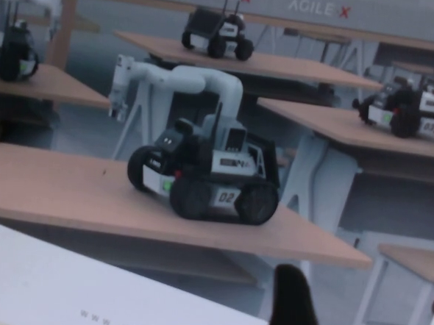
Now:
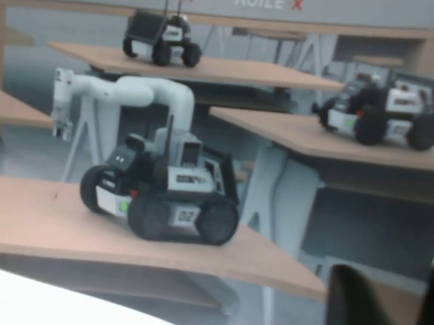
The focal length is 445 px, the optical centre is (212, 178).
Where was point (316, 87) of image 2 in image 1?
[358, 85]
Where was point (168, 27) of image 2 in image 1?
[225, 24]
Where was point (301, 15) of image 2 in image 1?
[347, 22]
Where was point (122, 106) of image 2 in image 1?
[175, 93]
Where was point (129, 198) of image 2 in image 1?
[173, 178]
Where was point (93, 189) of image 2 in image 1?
[140, 167]
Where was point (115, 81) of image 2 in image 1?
[171, 69]
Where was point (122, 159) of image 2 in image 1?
[170, 141]
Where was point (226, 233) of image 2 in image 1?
[265, 213]
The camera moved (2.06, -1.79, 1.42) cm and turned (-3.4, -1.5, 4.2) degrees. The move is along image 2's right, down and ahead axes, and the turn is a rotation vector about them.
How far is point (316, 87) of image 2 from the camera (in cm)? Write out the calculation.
In image 1: (358, 85)
Lens distortion: small
Without the rotation = (358, 85) rotated by (3.4, 1.5, -4.2) degrees = (365, 45)
Shift in x = 365 - 316 = 49 px
Pixels from centre = 365 - 212 = 153 px
Depth = (focal length · move right - pixels from centre · move ahead) / shift = (445 · 2.06 - 153 · 1.42) / 49 = (916.7 - 217.26) / 49 = 699.44 / 49 = 14.3 cm
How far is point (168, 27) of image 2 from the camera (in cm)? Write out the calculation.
In image 1: (225, 24)
Lens distortion: small
Without the rotation = (225, 24) rotated by (3.4, 1.5, -4.2) degrees = (225, -7)
Shift in x = 225 - 168 = 57 px
Pixels from centre = 225 - 212 = 13 px
Depth = (focal length · move right - pixels from centre · move ahead) / shift = (445 · 2.06 - 13 · 1.42) / 57 = (916.7 - 18.46) / 57 = 898.24 / 57 = 15.8 cm
